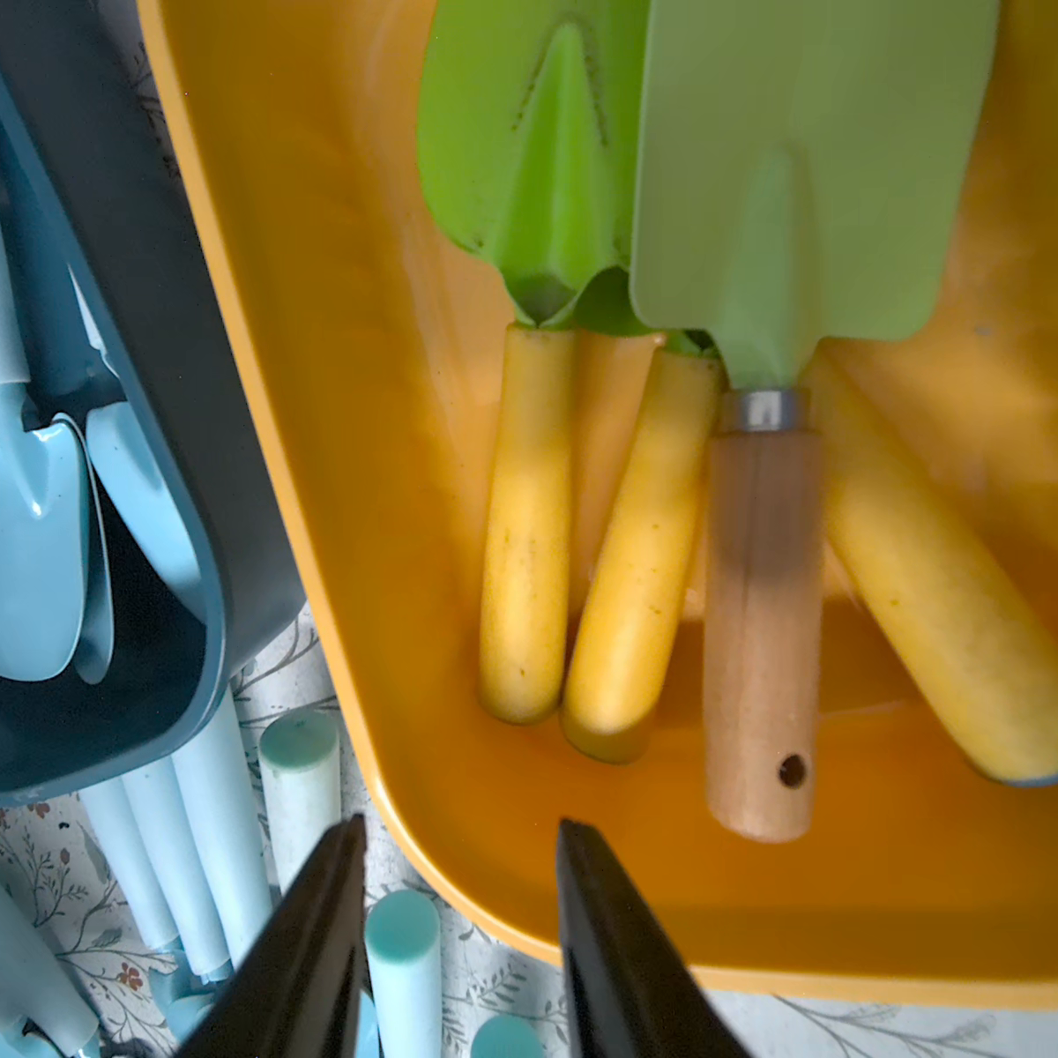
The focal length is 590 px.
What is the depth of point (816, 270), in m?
0.12
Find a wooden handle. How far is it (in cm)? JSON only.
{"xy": [766, 468], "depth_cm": 11.9}
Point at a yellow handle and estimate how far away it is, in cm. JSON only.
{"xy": [989, 666], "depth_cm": 11.5}
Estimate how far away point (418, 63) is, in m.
0.16
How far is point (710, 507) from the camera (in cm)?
12.8
